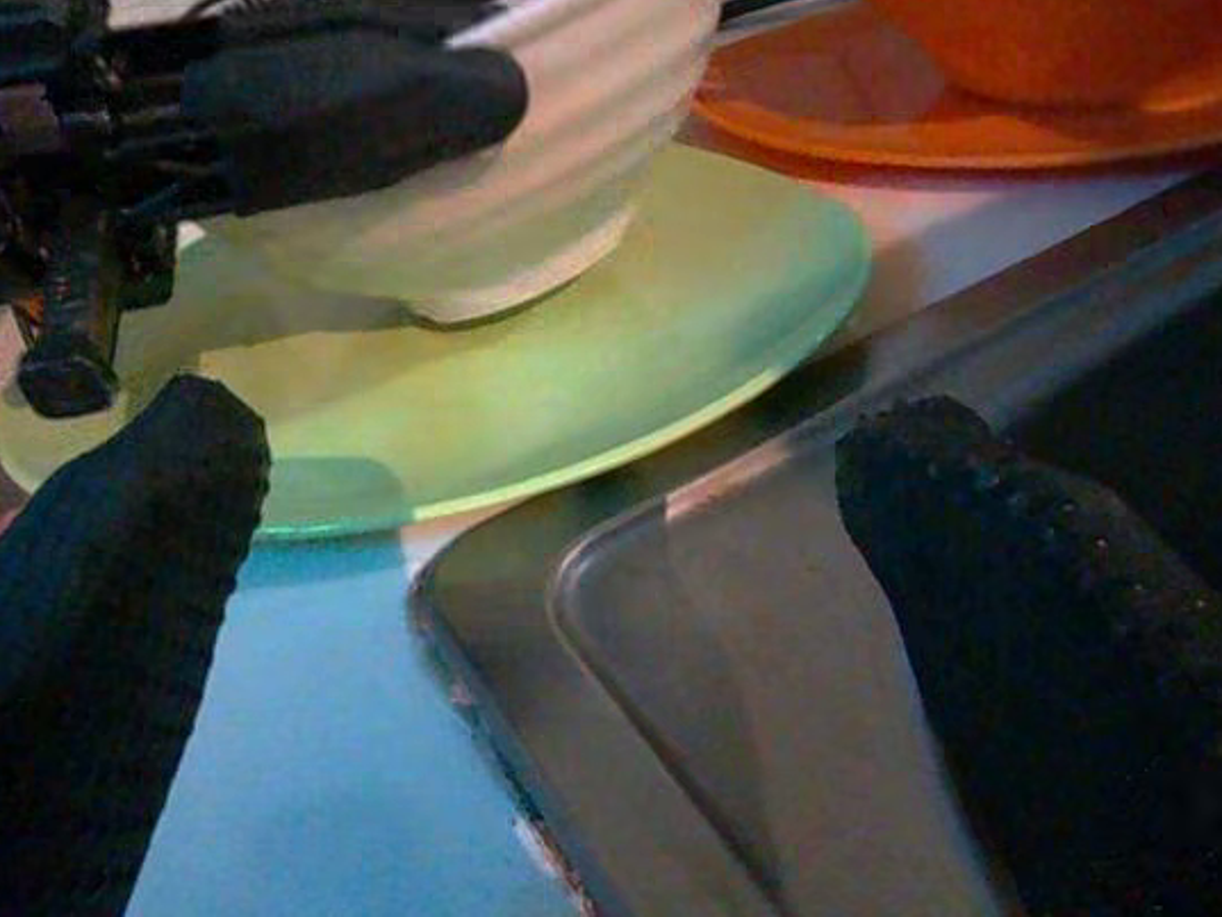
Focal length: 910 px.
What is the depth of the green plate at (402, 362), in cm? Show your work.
Physical size ~ 20.9 cm
Edge pixels: (0, 443), (868, 269)
Size in pixels = sqrt((868 - 0)**2 + (443 - 269)**2) = 885 px
Depth = focal length * physical size / size in pixels = 910 * 20.9 / 885 = 21.5 cm
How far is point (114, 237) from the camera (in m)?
0.16
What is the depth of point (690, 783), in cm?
13.2
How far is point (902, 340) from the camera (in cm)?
21.3
